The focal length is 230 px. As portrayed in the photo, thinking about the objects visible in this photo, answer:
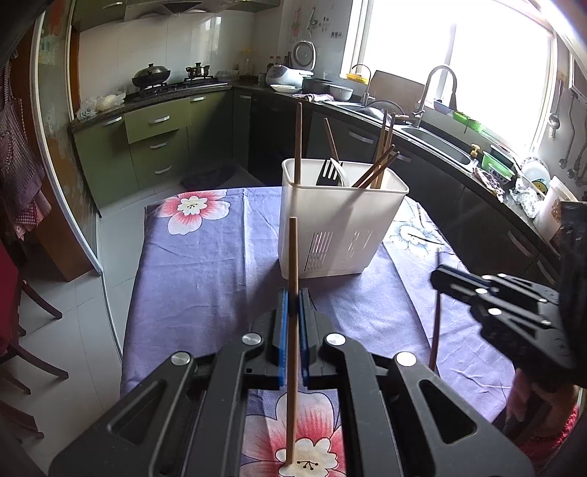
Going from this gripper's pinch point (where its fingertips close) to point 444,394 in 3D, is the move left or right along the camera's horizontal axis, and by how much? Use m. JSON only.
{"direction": "right", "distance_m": 0.047}

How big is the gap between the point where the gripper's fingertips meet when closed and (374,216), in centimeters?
16.8

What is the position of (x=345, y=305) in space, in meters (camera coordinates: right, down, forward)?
(0.075, 0.091, 0.302)

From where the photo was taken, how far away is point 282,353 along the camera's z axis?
7.7 centimetres

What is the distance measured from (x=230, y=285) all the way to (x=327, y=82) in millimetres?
1382

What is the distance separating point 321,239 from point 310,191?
74 millimetres

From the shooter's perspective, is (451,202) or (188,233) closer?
(188,233)

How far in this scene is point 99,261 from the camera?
1.029 metres

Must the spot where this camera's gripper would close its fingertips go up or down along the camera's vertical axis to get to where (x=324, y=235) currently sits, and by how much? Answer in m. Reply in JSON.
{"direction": "up", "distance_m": 0.041}

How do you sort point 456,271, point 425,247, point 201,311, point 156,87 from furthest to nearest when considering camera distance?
point 156,87 > point 425,247 > point 201,311 > point 456,271

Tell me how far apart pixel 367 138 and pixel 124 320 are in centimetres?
146.4

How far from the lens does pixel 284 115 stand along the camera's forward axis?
3.890 ft

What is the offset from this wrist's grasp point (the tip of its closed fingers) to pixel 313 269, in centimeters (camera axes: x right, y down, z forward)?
(3.0, 0.5, 17.9)

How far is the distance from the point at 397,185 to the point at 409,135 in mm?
729

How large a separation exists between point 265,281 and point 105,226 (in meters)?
1.690

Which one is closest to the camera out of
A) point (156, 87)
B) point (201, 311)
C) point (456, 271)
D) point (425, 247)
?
point (456, 271)

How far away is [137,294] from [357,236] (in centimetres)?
31.8

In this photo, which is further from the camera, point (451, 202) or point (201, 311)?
point (451, 202)

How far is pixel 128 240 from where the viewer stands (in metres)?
1.235

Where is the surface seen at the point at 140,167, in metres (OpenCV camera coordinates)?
(-1.142, -0.552, 1.369)

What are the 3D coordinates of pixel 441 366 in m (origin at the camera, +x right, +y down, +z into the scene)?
(0.215, 0.180, 0.232)

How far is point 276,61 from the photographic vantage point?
155.1 centimetres

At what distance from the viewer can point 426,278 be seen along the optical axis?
0.350m

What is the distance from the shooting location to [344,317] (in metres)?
0.287

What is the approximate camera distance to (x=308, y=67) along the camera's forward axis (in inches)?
52.26

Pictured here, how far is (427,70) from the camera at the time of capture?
0.945 metres

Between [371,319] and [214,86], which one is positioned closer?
[371,319]
